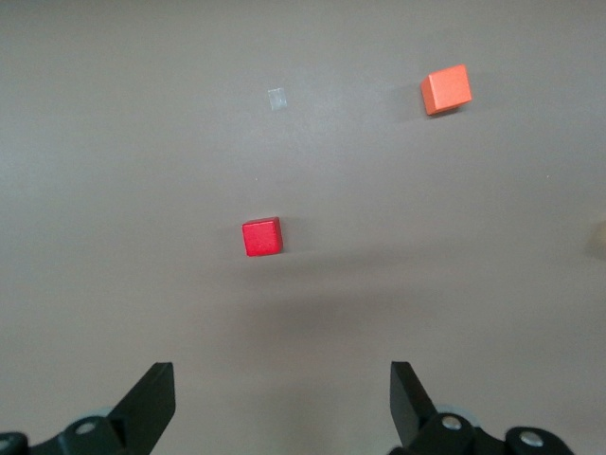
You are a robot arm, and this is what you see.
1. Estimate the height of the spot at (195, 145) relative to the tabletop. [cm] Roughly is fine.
It's 0cm up.
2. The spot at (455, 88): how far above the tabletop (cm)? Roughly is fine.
Its height is 4cm.
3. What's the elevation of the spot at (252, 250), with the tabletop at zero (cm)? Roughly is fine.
It's 5cm up.
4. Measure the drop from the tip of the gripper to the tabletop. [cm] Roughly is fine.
I'd estimate 43cm.
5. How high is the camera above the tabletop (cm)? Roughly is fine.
The camera is at 58cm.
